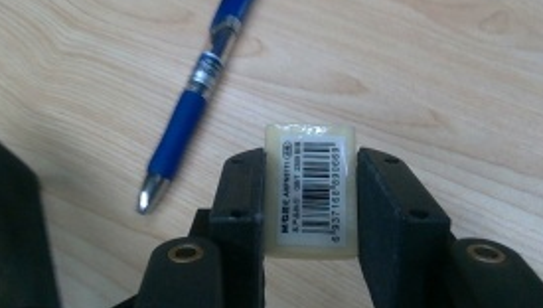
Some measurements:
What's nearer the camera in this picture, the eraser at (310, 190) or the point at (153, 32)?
The eraser at (310, 190)

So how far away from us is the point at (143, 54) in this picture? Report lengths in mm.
206 mm

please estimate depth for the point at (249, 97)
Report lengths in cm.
19.0 cm

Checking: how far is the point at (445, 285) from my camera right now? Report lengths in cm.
7.1 cm

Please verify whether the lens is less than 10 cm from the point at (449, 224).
Yes

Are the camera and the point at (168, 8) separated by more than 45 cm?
No

